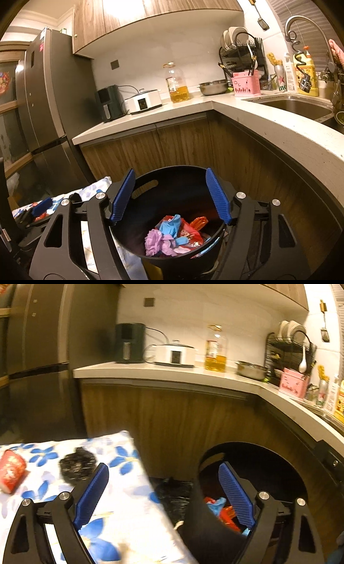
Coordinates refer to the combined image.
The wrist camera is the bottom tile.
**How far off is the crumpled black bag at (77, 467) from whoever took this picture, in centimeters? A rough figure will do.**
The depth is 24 centimeters.

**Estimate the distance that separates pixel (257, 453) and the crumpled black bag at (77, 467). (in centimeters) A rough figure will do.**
Around 38 centimeters.

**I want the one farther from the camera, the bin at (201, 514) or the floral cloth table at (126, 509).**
The farther one is the floral cloth table.

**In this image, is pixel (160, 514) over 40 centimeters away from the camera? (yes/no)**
no

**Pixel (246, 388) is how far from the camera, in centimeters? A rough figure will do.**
65 centimeters, roughly.

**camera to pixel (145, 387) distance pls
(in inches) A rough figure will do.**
Somewhere near 28 inches.

